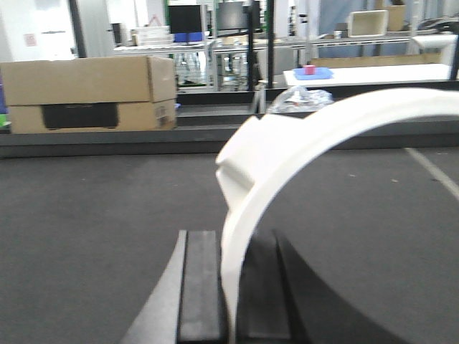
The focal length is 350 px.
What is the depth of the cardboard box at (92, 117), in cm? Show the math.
True size ≈ 8.2 cm
Endpoints: (92, 104), (93, 131)
Apparent size = √((93 − 92)² + (131 − 104)²) = 27 px
Depth = focal length × true size ÷ apparent size = 350 × 8.2 ÷ 27 = 106.3 cm
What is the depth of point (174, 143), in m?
1.05
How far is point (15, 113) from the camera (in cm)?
109.0
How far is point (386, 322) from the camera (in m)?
0.47
